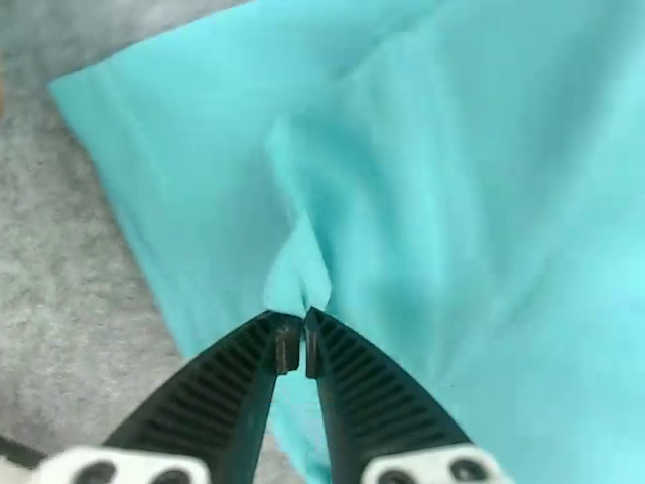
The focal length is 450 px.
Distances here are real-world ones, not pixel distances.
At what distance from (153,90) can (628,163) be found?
5.77 inches

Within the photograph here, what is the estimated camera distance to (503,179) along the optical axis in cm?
14.3

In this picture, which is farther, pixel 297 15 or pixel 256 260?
pixel 256 260

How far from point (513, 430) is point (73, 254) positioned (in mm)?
185

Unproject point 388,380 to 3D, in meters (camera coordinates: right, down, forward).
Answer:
(0.012, 0.030, 0.100)

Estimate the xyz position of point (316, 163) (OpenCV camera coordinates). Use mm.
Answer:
(-5, -25, 142)

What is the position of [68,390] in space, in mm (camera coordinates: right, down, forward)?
(-114, 64, 197)

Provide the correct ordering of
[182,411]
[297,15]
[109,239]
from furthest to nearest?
[109,239] > [297,15] > [182,411]

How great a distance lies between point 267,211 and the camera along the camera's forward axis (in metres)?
0.16

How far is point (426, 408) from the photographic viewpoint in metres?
0.09

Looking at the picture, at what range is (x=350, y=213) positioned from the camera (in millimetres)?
148

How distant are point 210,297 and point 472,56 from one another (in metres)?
0.12

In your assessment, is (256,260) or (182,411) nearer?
(182,411)

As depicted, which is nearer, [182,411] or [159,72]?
[182,411]

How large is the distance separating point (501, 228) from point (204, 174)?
0.329 ft

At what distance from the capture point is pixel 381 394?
0.10 m

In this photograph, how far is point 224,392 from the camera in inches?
3.70

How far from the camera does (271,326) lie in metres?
0.12

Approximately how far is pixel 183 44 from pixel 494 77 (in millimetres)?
92

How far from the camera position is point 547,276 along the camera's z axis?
0.516 feet

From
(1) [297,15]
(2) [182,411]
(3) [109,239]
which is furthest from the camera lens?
(3) [109,239]

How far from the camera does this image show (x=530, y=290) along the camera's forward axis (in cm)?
16.0

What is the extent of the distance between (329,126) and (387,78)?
0.87 inches
